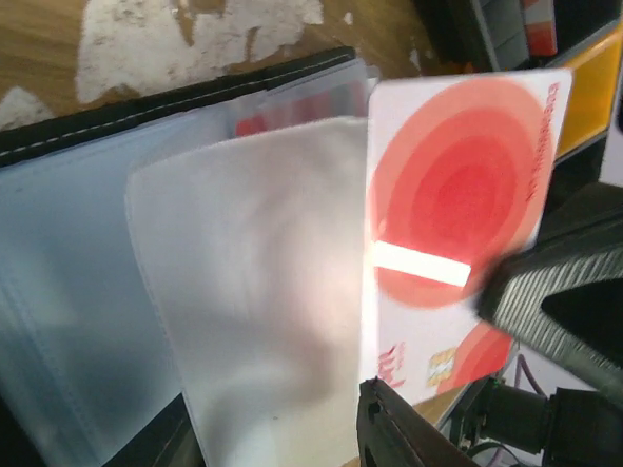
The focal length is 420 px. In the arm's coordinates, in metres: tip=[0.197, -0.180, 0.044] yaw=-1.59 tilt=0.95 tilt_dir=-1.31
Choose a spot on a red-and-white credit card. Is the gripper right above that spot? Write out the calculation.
Red-and-white credit card: pixel (454, 200)
Where the gripper would land: (284, 404)
Offset right in the picture ≈ 0.029 m
Offset up in the picture ≈ 0.046 m
Picture right, in the arm's axes = (cos(yaw), sin(yaw)) = (cos(-1.59), sin(-1.59)) = (-0.019, -1.000)
Picture up, in the arm's axes = (-sin(yaw), cos(yaw)) = (1.000, -0.019)
Move = offset right · picture right + offset up · picture up = 0.029 · (-0.019, -1.000) + 0.046 · (1.000, -0.019) = (0.045, -0.030) m
Goal = tip + move = (0.197, -0.180) + (0.045, -0.030) = (0.242, -0.210) m
Distance to move = √(0.045² + (-0.030)²) = 0.054 m
Lined up (within 0.02 m)? 0.054 ≥ 0.02, so no
